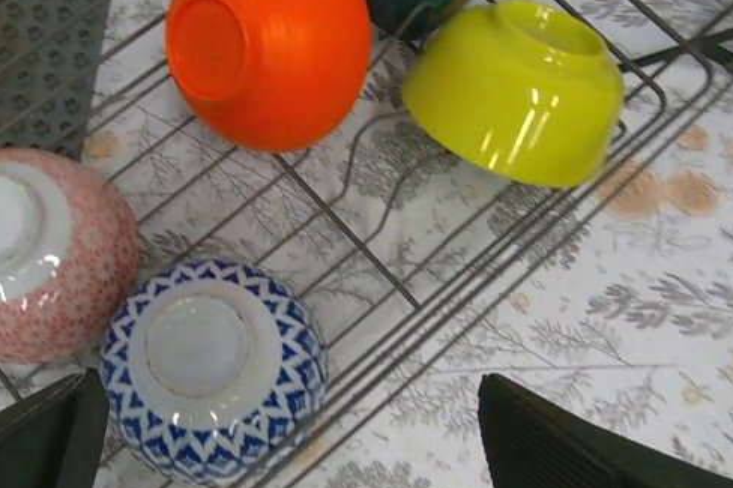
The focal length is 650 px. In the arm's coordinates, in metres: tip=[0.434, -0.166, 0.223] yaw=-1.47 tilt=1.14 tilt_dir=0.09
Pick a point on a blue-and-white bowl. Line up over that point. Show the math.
Blue-and-white bowl: at (217, 361)
Spot straight below the gripper: (282, 429)
Gap right in the image ≈ -0.028 m
Gap up in the image ≈ 0.027 m
Image right, in the arm's axes = (cos(yaw), sin(yaw)) = (cos(-1.47), sin(-1.47)) = (0.101, -0.995)
Image up, in the arm's axes = (-sin(yaw), cos(yaw)) = (0.995, 0.101)
Move = gap right × image right + gap up × image up = -0.028 × (0.101, -0.995) + 0.027 × (0.995, 0.101) = (0.024, 0.031) m
Goal = tip + move = (0.434, -0.166) + (0.024, 0.031) = (0.458, -0.135) m
Length of the move = √(0.024² + 0.031²) = 0.039 m
Lined up already (within 0.02 m)? 0.039 ≥ 0.02, so no
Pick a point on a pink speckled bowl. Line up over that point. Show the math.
Pink speckled bowl: at (26, 233)
Spot straight below the gripper: (282, 429)
Gap right in the image ≈ -0.117 m
Gap up in the image ≈ 0.085 m
Image right, in the arm's axes = (cos(yaw), sin(yaw)) = (cos(-1.47), sin(-1.47)) = (0.101, -0.995)
Image up, in the arm's axes = (-sin(yaw), cos(yaw)) = (0.995, 0.101)
Move = gap right × image right + gap up × image up = -0.117 × (0.101, -0.995) + 0.085 × (0.995, 0.101) = (0.073, 0.125) m
Goal = tip + move = (0.434, -0.166) + (0.073, 0.125) = (0.507, -0.041) m
Length of the move = √(0.073² + 0.125²) = 0.145 m
Lined up already (within 0.02 m)? 0.145 ≥ 0.02, so no
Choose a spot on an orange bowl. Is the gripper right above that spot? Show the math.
Orange bowl: at (269, 33)
Spot straight below the gripper: (282, 429)
Gap right in the image ≈ -0.007 m
Gap up in the image ≈ 0.166 m
Image right, in the arm's axes = (cos(yaw), sin(yaw)) = (cos(-1.47), sin(-1.47)) = (0.101, -0.995)
Image up, in the arm's axes = (-sin(yaw), cos(yaw)) = (0.995, 0.101)
Move = gap right × image right + gap up × image up = -0.007 × (0.101, -0.995) + 0.166 × (0.995, 0.101) = (0.164, 0.024) m
Goal = tip + move = (0.434, -0.166) + (0.164, 0.024) = (0.598, -0.142) m
Length of the move = √(0.164² + 0.024²) = 0.166 m
Lined up (within 0.02 m)? 0.166 ≥ 0.02, so no
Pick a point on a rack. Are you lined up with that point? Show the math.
Rack: at (319, 210)
Spot straight below the gripper: (282, 429)
Gap right in the image ≈ 0.021 m
Gap up in the image ≈ 0.128 m
Image right, in the arm's axes = (cos(yaw), sin(yaw)) = (cos(-1.47), sin(-1.47)) = (0.101, -0.995)
Image up, in the arm's axes = (-sin(yaw), cos(yaw)) = (0.995, 0.101)
Move = gap right × image right + gap up × image up = 0.021 × (0.101, -0.995) + 0.128 × (0.995, 0.101) = (0.129, -0.008) m
Goal = tip + move = (0.434, -0.166) + (0.129, -0.008) = (0.563, -0.174) m
Length of the move = √(0.129² + (-0.008)²) = 0.129 m
Lined up (within 0.02 m)? 0.129 ≥ 0.02, so no
